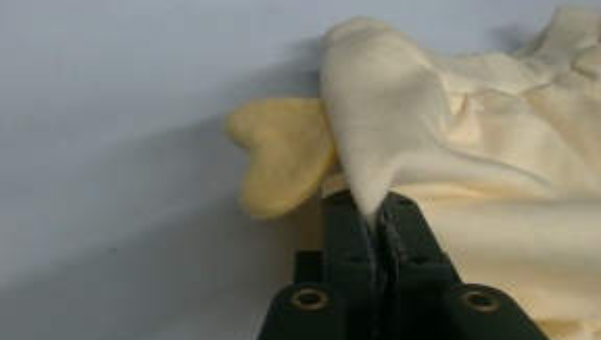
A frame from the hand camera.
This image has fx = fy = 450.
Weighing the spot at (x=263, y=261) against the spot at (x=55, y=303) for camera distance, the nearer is the spot at (x=55, y=303).
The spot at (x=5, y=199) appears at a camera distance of 13.8 cm.
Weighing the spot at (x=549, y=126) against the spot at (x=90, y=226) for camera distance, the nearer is the spot at (x=90, y=226).
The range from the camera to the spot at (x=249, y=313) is 14.7 cm.
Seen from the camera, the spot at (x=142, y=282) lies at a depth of 14.0 cm.
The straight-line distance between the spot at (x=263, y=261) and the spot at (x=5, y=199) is 8.0 cm.
